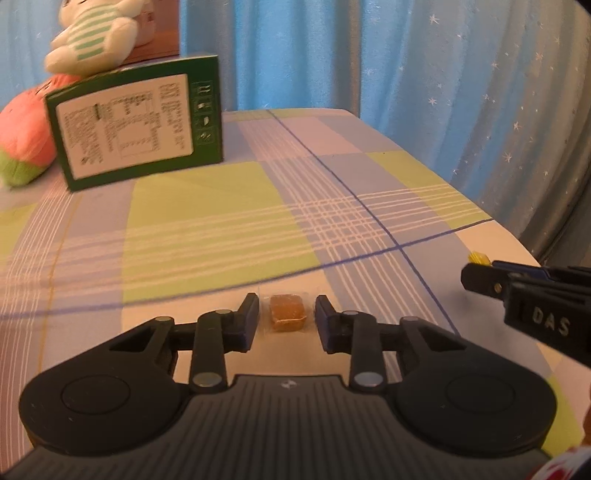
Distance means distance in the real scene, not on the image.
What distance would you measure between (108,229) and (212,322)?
0.191 metres

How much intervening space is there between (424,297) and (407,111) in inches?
23.13

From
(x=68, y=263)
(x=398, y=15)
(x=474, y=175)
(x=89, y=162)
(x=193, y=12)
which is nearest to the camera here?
(x=68, y=263)

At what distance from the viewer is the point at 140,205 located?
246mm

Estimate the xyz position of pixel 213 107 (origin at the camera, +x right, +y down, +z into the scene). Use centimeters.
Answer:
(-8.2, -13.6, 26.9)

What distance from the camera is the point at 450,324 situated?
0.552 feet

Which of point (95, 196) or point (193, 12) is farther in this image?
point (193, 12)

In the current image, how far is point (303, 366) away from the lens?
0.146 m

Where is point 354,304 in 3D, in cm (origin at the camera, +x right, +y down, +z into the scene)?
(4.5, 4.8, 18.1)

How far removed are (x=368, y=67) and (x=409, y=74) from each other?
0.374 feet

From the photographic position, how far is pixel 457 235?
0.243m

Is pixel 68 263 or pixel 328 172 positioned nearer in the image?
pixel 68 263

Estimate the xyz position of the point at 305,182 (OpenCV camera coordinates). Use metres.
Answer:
(0.018, -0.054, 0.291)

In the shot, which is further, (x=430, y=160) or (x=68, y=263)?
(x=430, y=160)

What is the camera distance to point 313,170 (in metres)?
0.313

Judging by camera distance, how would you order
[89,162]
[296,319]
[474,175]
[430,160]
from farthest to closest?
1. [474,175]
2. [430,160]
3. [89,162]
4. [296,319]

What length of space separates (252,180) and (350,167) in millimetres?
123

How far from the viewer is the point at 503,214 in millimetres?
775

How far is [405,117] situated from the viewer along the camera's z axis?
621 millimetres

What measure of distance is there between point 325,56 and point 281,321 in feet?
1.856

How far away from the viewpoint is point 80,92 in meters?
0.198

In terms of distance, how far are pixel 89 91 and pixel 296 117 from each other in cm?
35.0

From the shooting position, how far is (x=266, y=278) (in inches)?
7.60
